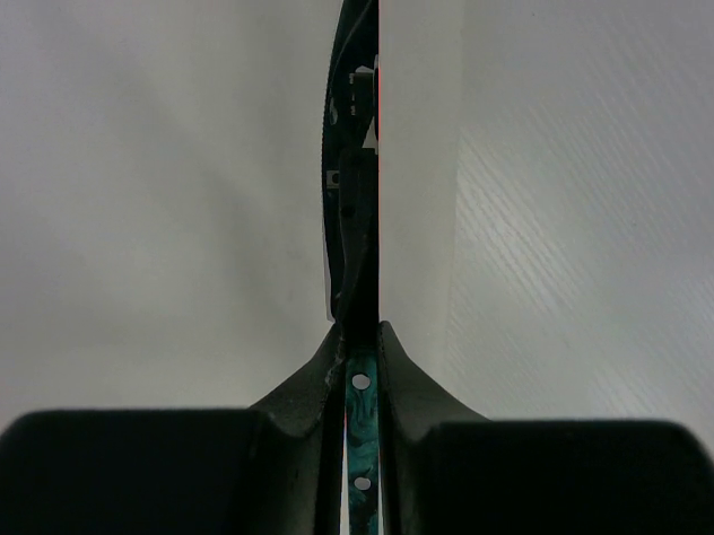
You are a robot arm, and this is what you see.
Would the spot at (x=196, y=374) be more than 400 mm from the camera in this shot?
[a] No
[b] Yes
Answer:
a
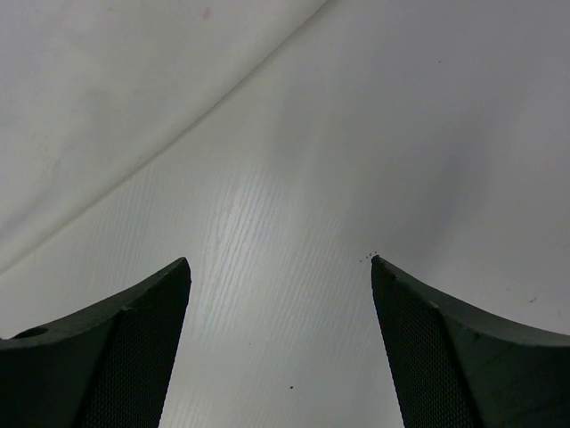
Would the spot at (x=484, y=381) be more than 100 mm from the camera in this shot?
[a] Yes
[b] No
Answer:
b
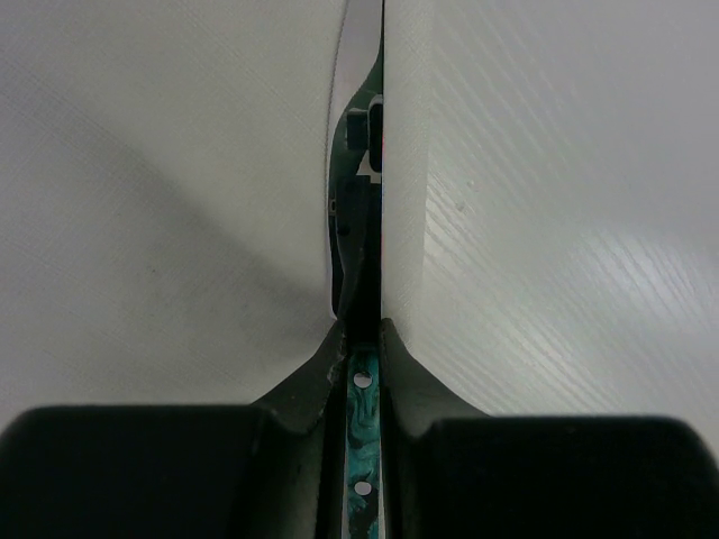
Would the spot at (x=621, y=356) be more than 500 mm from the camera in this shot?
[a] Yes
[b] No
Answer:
b
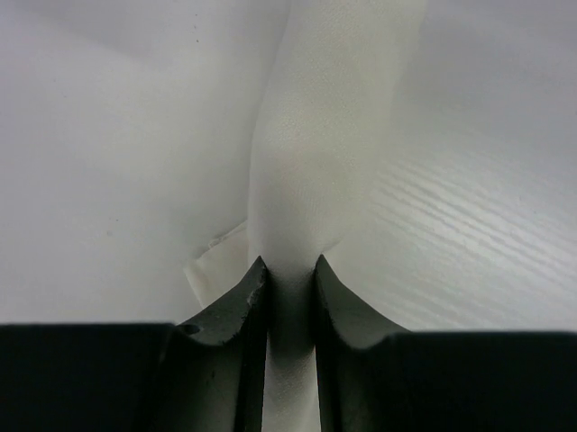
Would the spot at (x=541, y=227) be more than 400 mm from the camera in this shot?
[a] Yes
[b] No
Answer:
b
